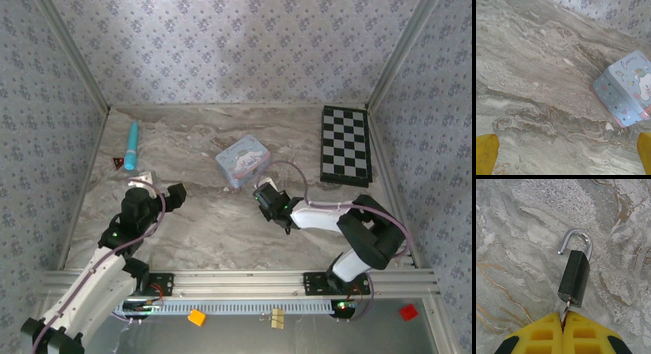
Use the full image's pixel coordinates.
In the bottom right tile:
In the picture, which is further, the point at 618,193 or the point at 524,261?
the point at 618,193

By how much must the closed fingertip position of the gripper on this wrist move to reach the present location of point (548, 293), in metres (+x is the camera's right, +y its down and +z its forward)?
(-0.011, -0.016, 0.010)

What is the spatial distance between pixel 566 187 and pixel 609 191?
4.5 cm

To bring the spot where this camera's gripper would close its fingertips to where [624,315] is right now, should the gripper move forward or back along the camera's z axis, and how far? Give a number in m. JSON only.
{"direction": "forward", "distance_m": 0.027}

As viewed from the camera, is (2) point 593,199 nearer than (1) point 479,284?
No

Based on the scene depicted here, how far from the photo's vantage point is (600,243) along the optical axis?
0.124 m

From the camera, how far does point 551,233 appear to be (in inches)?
4.38

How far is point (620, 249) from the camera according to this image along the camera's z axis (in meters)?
0.130

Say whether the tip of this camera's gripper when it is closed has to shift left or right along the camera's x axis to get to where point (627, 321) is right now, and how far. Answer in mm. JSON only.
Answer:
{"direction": "right", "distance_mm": 54}

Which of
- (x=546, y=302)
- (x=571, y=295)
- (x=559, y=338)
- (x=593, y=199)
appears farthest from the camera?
(x=593, y=199)

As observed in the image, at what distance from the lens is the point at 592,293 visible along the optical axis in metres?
0.115

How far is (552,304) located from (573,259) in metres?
0.038

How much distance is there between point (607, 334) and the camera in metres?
0.064

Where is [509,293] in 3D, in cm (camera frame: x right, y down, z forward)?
(-3.7, 1.8, 9.5)

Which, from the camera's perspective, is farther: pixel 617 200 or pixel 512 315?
pixel 617 200

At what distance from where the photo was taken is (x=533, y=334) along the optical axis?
0.070m

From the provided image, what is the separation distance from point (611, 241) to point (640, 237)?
1.42 inches

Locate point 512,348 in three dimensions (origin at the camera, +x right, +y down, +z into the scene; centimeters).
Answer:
(-2.0, 3.2, 5.5)

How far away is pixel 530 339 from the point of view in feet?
0.207

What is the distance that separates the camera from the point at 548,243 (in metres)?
0.109

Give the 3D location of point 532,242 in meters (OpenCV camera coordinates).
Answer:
(-0.023, -0.018, 0.105)

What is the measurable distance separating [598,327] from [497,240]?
84mm

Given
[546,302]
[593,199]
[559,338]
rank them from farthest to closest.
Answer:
[593,199]
[546,302]
[559,338]

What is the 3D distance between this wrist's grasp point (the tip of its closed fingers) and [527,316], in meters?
0.025

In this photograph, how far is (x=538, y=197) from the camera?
112 millimetres

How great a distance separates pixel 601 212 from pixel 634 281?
2.73 inches

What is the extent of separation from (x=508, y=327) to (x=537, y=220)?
0.078 metres
